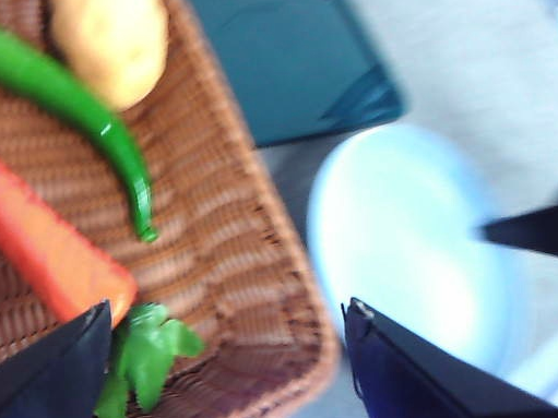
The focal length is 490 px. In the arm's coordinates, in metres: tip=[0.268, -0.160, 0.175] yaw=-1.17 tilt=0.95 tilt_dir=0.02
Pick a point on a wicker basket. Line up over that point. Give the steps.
Wicker basket: at (233, 269)
Where the gripper would land: (92, 397)
Gap right in the picture ≈ 0.069 m
Gap up in the picture ≈ 0.073 m
Picture right, in the arm's axes = (cos(yaw), sin(yaw)) = (cos(-1.17), sin(-1.17)) = (0.390, -0.921)
Picture up, in the arm's axes = (-sin(yaw), cos(yaw)) = (0.921, 0.390)
Move = gap right × picture right + gap up × picture up = 0.069 × (0.390, -0.921) + 0.073 × (0.921, 0.390) = (0.094, -0.035) m
Goal = tip + move = (0.268, -0.160) + (0.094, -0.035) = (0.362, -0.195) m
Length of the move = √(0.094² + (-0.035)²) = 0.100 m
Lined up already (within 0.02 m)? 0.100 ≥ 0.02, so no
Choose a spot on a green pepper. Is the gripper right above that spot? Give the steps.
Green pepper: at (52, 90)
Where the gripper would land: (92, 397)
Gap right in the picture ≈ -0.050 m
Gap up in the picture ≈ 0.153 m
Picture right, in the arm's axes = (cos(yaw), sin(yaw)) = (cos(-1.17), sin(-1.17)) = (0.390, -0.921)
Picture up, in the arm's axes = (-sin(yaw), cos(yaw)) = (0.921, 0.390)
Move = gap right × picture right + gap up × picture up = -0.050 × (0.390, -0.921) + 0.153 × (0.921, 0.390) = (0.121, 0.106) m
Goal = tip + move = (0.268, -0.160) + (0.121, 0.106) = (0.389, -0.054) m
Length of the move = √(0.121² + 0.106²) = 0.161 m
Lined up (within 0.02 m)? 0.161 ≥ 0.02, so no
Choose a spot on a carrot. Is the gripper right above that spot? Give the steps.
Carrot: at (20, 227)
Where the gripper would land: (92, 397)
Gap right in the picture ≈ -0.051 m
Gap up in the picture ≈ 0.068 m
Picture right, in the arm's axes = (cos(yaw), sin(yaw)) = (cos(-1.17), sin(-1.17)) = (0.390, -0.921)
Picture up, in the arm's axes = (-sin(yaw), cos(yaw)) = (0.921, 0.390)
Move = gap right × picture right + gap up × picture up = -0.051 × (0.390, -0.921) + 0.068 × (0.921, 0.390) = (0.043, 0.073) m
Goal = tip + move = (0.268, -0.160) + (0.043, 0.073) = (0.311, -0.087) m
Length of the move = √(0.043² + 0.073²) = 0.085 m
Lined up (within 0.02 m)? 0.085 ≥ 0.02, so no
